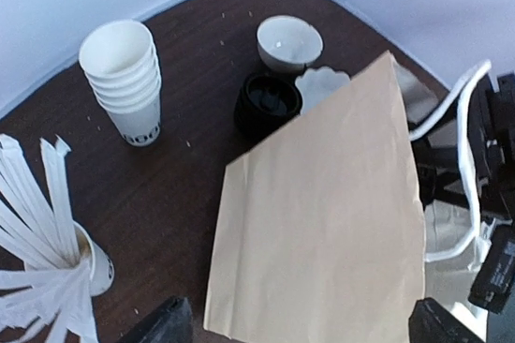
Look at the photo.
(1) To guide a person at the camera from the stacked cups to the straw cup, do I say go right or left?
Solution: left
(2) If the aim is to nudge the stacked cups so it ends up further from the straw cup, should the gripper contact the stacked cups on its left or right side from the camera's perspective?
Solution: left
